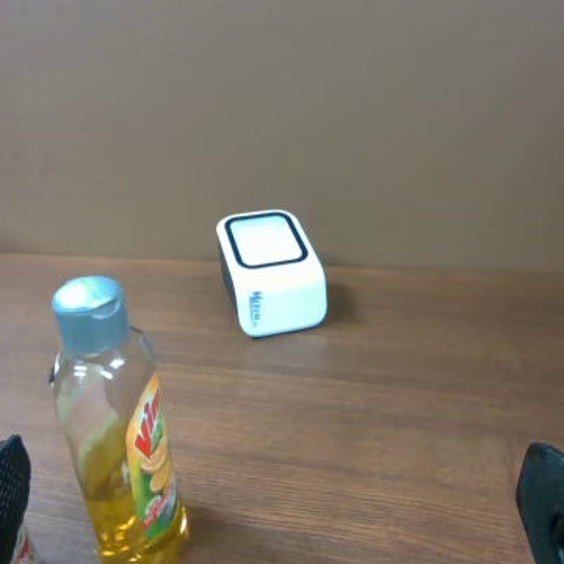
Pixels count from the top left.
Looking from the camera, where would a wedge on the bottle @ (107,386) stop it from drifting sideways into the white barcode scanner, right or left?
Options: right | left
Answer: right
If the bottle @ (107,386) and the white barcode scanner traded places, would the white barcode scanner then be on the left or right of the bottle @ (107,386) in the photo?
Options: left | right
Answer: left
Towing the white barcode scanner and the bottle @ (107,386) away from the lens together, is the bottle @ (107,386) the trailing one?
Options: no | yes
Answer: yes
